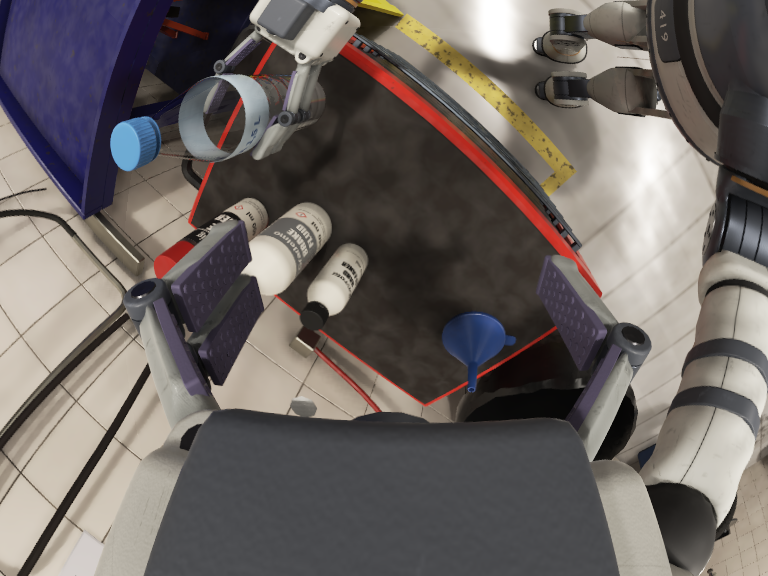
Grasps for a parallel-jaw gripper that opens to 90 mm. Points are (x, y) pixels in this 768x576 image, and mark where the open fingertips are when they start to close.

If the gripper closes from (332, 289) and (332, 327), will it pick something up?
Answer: Yes

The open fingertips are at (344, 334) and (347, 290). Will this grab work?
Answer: No

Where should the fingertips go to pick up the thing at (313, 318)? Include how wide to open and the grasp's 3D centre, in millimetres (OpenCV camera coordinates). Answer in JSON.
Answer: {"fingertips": [[305, 291], [339, 314]], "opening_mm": 55, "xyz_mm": [-80, 20, 429]}

